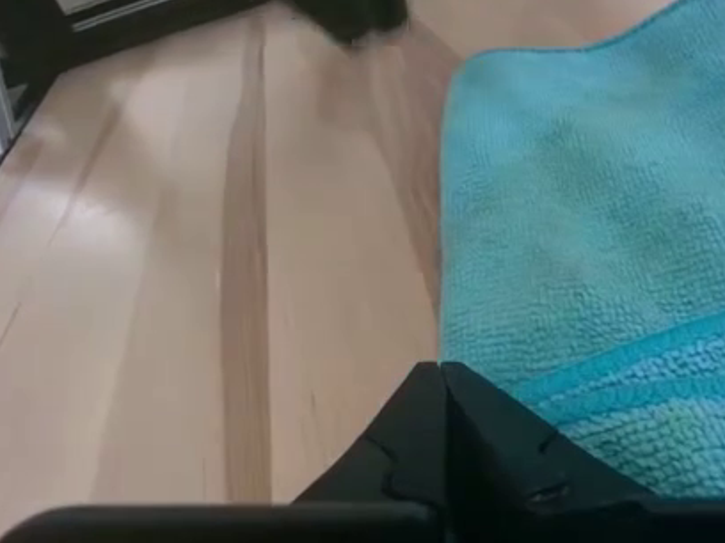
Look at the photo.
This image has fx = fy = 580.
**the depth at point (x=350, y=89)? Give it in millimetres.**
Maybe 246 millimetres.

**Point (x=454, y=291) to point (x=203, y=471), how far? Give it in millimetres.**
Best guess: 69 millimetres.

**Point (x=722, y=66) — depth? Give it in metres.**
That's 0.166 metres.

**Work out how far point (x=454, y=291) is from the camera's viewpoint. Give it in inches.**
The camera is 5.3 inches from point (x=454, y=291).

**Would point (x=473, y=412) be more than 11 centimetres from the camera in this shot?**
No

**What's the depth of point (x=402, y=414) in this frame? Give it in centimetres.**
About 7.9 centimetres.

